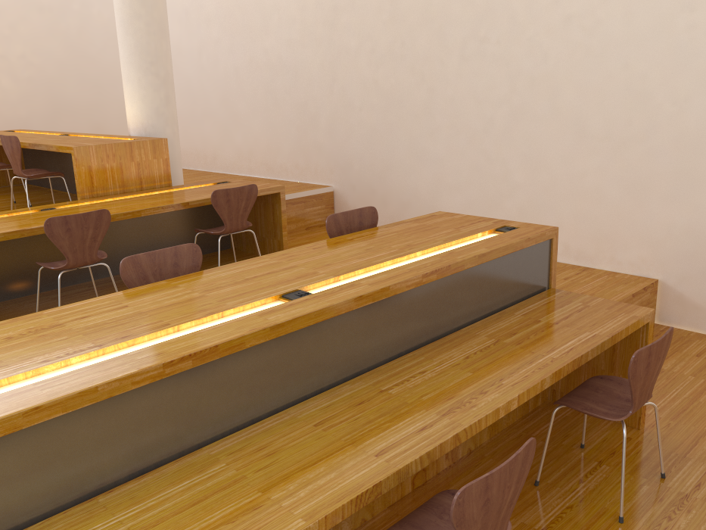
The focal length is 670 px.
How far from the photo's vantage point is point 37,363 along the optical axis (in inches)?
75.9

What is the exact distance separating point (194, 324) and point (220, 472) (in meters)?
0.53

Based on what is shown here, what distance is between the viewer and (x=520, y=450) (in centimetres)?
182

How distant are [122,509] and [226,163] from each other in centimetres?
640

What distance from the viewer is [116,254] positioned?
5064mm

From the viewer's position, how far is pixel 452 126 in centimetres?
548

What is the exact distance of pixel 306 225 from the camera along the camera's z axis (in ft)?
21.2

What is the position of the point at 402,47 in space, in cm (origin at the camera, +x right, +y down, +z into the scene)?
(42, -184, 567)

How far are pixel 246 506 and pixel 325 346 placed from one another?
74 centimetres

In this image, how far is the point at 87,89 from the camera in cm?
837

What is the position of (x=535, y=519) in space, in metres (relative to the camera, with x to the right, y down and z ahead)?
(0.71, 0.99, 2.63)

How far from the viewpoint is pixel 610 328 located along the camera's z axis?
292cm

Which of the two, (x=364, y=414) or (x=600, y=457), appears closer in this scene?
(x=364, y=414)

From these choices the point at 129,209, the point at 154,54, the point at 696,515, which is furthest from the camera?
the point at 154,54

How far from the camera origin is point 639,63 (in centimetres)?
436

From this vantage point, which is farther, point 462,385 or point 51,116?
point 51,116

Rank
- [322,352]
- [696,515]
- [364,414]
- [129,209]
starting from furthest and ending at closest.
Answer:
1. [129,209]
2. [696,515]
3. [322,352]
4. [364,414]

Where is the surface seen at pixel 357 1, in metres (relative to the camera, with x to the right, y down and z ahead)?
(0.04, -2.33, 5.91)

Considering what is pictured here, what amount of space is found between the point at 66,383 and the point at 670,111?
3.96 metres

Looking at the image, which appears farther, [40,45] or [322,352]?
[40,45]

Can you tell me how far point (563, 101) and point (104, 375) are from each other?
3938 millimetres

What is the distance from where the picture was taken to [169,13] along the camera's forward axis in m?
8.01

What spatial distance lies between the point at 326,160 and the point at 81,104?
3718 mm
